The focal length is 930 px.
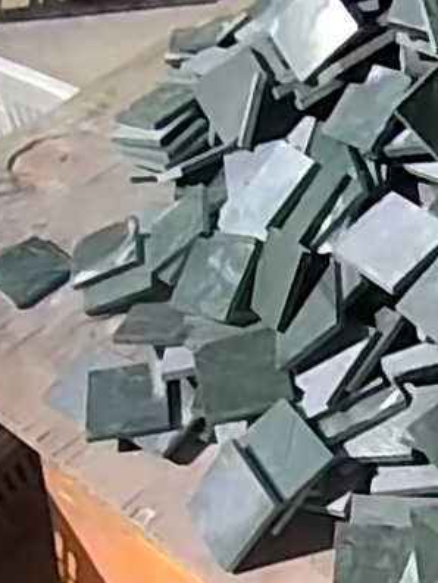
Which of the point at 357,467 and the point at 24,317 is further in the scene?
the point at 24,317

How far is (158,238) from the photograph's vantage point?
0.636 metres

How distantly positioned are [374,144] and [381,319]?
4.00 inches

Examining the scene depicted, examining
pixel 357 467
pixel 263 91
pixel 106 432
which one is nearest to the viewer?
pixel 357 467

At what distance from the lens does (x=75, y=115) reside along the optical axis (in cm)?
78.3

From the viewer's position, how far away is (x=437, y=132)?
496 mm

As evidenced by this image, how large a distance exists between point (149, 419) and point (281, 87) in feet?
0.736

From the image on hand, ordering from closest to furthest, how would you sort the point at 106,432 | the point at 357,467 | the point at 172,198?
the point at 357,467
the point at 106,432
the point at 172,198

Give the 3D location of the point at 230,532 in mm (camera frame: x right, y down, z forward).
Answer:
(6, 128, 488)

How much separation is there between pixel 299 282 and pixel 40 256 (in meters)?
0.218

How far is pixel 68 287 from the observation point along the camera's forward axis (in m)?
0.638

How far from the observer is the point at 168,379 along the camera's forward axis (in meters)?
0.557

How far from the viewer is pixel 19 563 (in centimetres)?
103.1

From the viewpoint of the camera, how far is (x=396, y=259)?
1.618 ft

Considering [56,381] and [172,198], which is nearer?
[56,381]

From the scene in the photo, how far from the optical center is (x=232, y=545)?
0.485 meters

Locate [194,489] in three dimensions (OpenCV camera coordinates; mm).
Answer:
(-13, 111, 516)

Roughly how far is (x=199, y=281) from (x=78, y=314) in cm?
9.7

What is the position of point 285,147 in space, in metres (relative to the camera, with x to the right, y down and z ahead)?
(0.043, -0.091, 0.590)

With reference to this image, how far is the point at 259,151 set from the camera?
60.4 centimetres

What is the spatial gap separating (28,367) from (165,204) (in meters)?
0.149

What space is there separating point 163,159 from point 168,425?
22.7cm
